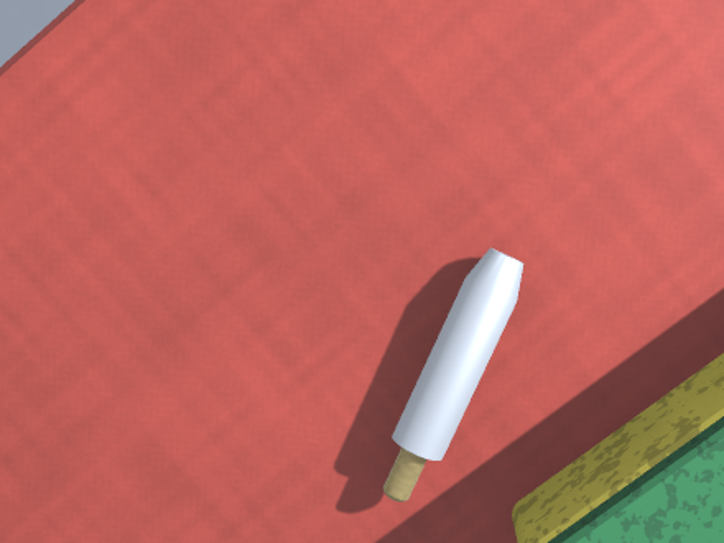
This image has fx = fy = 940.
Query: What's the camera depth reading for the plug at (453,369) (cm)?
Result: about 17.2 centimetres
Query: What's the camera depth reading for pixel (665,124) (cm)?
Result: about 17.6 centimetres
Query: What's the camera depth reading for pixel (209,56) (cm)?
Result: about 18.2 centimetres
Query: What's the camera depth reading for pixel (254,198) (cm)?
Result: about 18.3 centimetres
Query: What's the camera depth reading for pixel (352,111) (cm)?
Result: about 18.0 centimetres
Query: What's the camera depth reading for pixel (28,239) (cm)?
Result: about 18.8 centimetres
